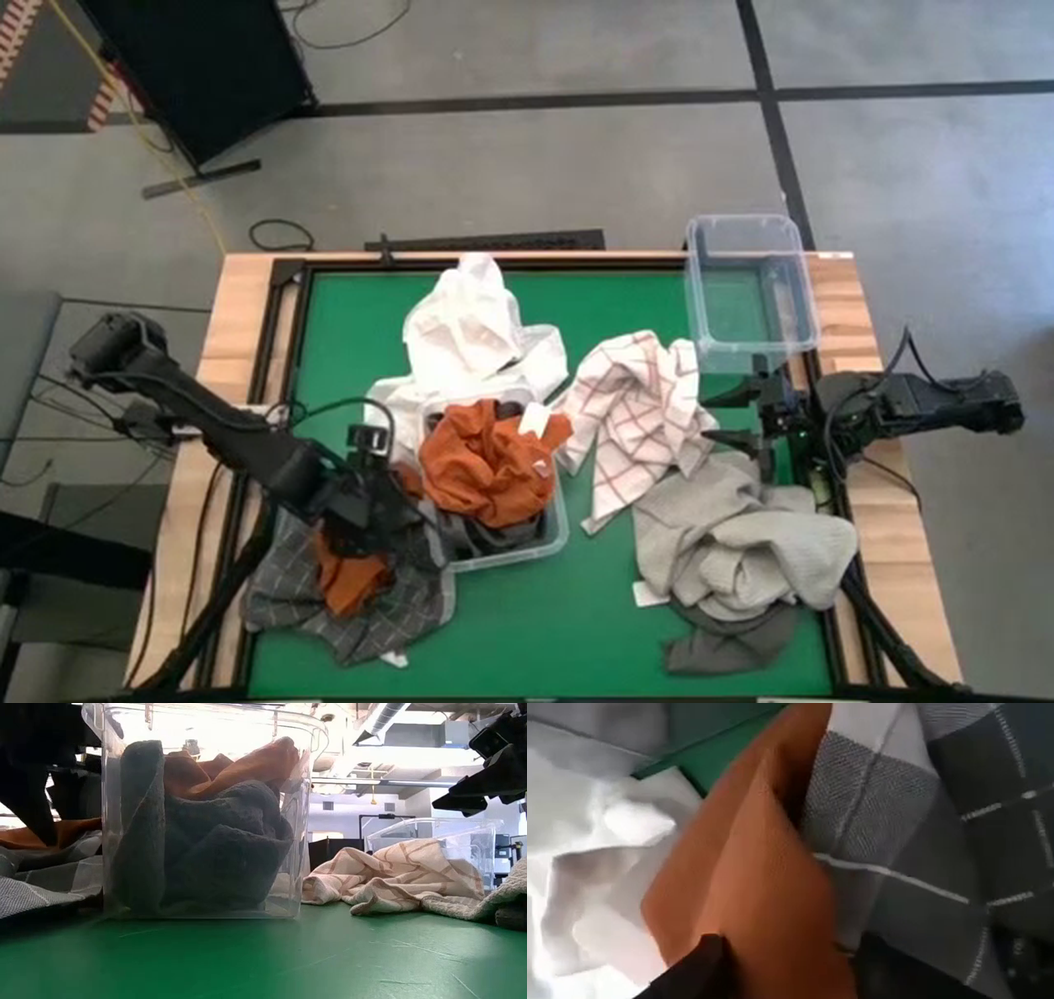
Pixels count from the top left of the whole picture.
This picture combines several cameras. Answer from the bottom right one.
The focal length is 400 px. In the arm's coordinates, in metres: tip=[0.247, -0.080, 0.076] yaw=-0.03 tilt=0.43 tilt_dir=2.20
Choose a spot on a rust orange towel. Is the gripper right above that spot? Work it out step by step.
Rust orange towel: pixel (780, 907)
Spot straight below the gripper: (789, 955)
Error right in the image ~ 0.001 m
Error up in the image ~ 0.014 m
Image right, in the arm's axes = (cos(yaw), sin(yaw)) = (cos(-0.03), sin(-0.03)) = (1.000, -0.030)
Image up, in the arm's axes = (-sin(yaw), cos(yaw)) = (0.030, 1.000)
Move = error right * image right + error up * image up = 0.001 * (1.000, -0.030) + 0.014 * (0.030, 1.000) = (0.001, 0.014) m
Goal = tip + move = (0.247, -0.080) + (0.001, 0.014) = (0.248, -0.066) m
Distance to move = sqrt(0.001**2 + 0.014**2) = 0.014 m
Lined up (within 0.02 m)? 0.014 < 0.02, so yes
